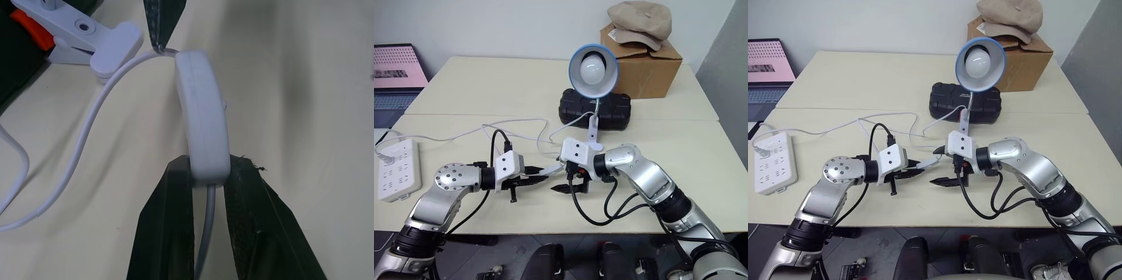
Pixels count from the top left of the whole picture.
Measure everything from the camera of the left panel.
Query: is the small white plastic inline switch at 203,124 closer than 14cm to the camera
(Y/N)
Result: Y.
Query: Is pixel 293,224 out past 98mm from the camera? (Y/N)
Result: N.
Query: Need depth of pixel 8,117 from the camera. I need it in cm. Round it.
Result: 21cm.
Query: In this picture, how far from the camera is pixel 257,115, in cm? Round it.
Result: 16cm.
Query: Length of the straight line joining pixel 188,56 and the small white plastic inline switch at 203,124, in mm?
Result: 30mm.
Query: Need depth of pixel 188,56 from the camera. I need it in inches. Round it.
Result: 3in.
